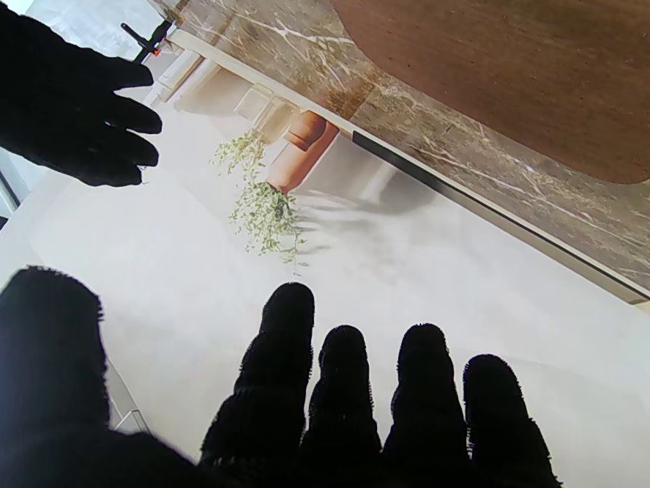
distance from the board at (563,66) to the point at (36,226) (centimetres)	113.7
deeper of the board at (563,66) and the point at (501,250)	point at (501,250)
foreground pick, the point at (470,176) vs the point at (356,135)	point at (470,176)
